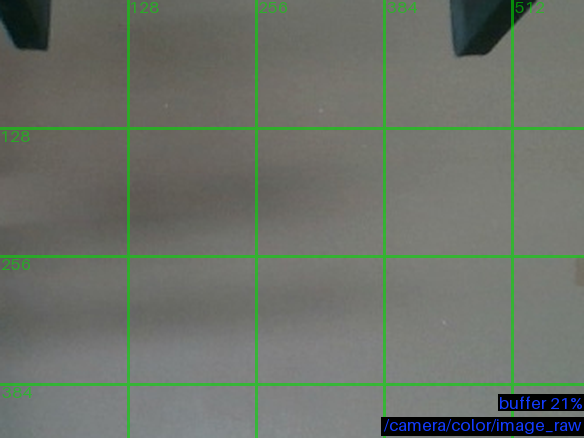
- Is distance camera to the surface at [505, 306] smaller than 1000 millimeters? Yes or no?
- Yes
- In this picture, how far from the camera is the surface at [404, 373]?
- 525 millimeters
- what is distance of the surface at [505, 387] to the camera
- 532 millimeters
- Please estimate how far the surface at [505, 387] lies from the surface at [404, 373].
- 77 millimeters
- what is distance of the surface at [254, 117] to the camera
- 573 millimeters
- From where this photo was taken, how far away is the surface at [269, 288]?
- 531 millimeters
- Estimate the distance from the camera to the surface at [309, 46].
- 599 millimeters
